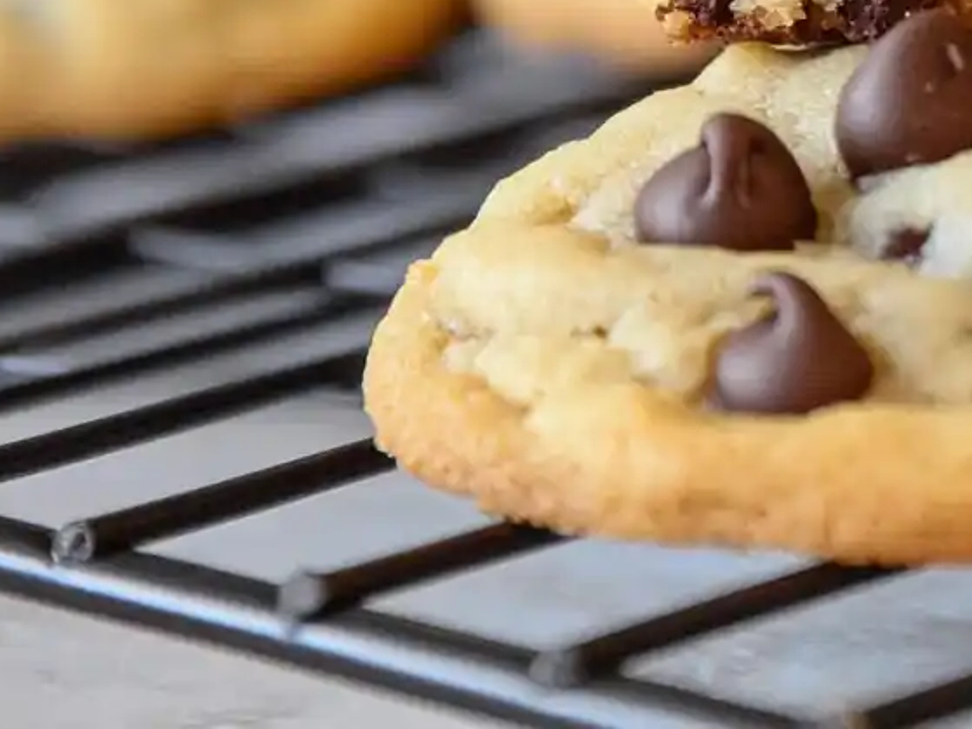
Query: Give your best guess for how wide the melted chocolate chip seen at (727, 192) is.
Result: 0.4 inches
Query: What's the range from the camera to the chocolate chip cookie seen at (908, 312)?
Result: 9.6 inches
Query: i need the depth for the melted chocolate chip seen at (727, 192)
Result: 9.8 inches
